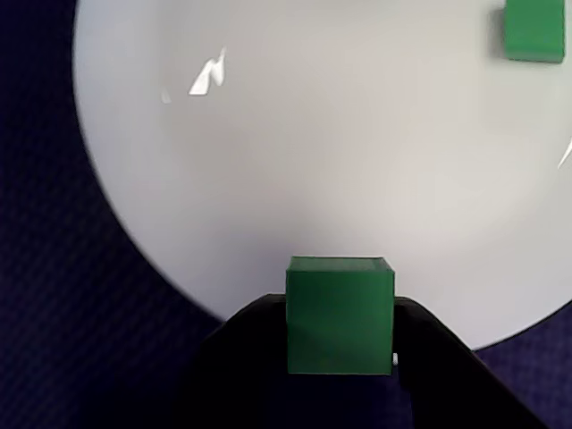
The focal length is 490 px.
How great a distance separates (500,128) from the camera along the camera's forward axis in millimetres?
180

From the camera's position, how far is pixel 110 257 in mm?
206

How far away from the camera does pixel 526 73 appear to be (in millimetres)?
175

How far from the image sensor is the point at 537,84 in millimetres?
175

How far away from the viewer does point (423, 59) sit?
0.188 meters

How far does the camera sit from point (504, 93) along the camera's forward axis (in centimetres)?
17.9

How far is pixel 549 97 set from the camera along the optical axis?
174 millimetres

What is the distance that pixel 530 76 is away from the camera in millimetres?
175
